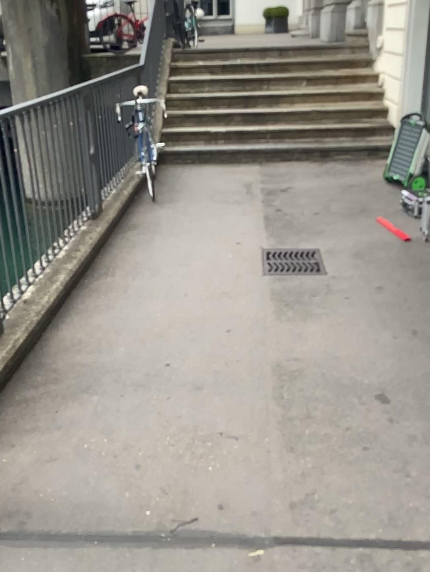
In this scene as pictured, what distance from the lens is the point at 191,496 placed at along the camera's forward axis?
2.29m

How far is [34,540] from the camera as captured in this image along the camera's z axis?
6.87ft

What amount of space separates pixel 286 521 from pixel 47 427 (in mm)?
1087

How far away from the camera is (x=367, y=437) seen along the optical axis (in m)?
2.61

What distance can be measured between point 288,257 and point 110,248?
53.0 inches

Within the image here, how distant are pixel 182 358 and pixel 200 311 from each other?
0.59 metres

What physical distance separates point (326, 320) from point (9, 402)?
5.70 feet

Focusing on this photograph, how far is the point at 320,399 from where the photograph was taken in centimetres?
289

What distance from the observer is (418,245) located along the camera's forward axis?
488 centimetres

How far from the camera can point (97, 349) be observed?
3389 mm

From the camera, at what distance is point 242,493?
2.30 metres

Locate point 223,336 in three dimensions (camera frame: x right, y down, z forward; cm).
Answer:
(4, 27, 350)

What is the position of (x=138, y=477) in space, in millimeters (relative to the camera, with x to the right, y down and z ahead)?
(-279, 697, 2390)

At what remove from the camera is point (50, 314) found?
3838mm

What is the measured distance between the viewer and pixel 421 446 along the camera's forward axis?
255cm

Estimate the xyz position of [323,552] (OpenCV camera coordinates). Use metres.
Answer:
(0.33, 0.82, 2.03)
